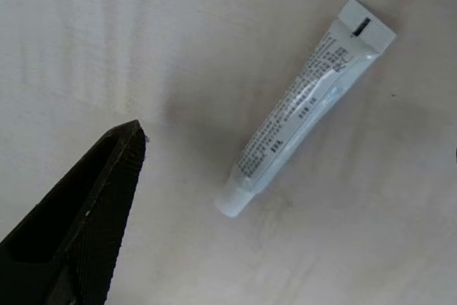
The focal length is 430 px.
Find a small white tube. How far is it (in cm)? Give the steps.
Pixel: (358, 38)
Edge pixels: (223, 190), (374, 16)
Span in the image = √((374 − 223)² + (190 − 16)²) = 230 px
Physical span ≈ 7.1 cm
Depth = focal length × physical span ÷ span in the image = 430 × 7.1 ÷ 230 = 13.3 cm
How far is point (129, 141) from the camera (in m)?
0.114
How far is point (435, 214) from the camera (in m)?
0.149
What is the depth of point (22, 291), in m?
0.069
